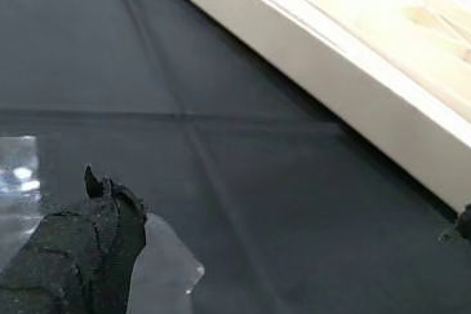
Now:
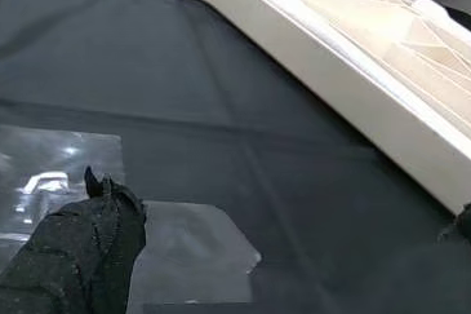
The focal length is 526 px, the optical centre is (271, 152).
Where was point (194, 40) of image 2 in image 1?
[134, 15]
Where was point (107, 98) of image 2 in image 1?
[26, 93]
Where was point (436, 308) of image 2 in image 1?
[415, 307]
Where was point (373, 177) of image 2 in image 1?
[341, 156]
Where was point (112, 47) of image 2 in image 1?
[36, 31]
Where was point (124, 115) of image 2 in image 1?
[45, 112]
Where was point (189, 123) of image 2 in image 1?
[124, 113]
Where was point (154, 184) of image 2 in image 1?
[77, 193]
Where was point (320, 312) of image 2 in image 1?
out of view
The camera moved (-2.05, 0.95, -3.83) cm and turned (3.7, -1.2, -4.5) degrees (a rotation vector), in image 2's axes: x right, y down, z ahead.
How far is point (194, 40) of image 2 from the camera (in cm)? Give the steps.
Same point in image 1: (134, 15)
Lens distortion: small
Without the rotation = (134, 15) rotated by (-3.7, 1.2, 4.5) degrees = (157, 42)
Disparity in x = 157 - 194 = -37 px
Pixels from centre = 157 - 271 = -114 px
Depth = (focal length · move right - pixels from centre · move ahead) / disparity = (526 · (-2.05) - (-114) · (-3.83)) / (-37) = (-1078.3 - 436.62) / (-37) = -1514.92 / (-37) = 40.9 cm
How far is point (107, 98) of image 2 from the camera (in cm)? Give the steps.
Same point in image 1: (26, 93)
Lens distortion: small
Without the rotation = (26, 93) rotated by (-3.7, 1.2, 4.5) degrees = (45, 109)
Disparity in x = 45 - 107 = -62 px
Pixels from centre = 45 - 271 = -226 px
Depth = (focal length · move right - pixels from centre · move ahead) / disparity = (526 · (-2.05) - (-226) · (-3.83)) / (-62) = (-1078.3 - 865.58) / (-62) = -1943.88 / (-62) = 31.4 cm
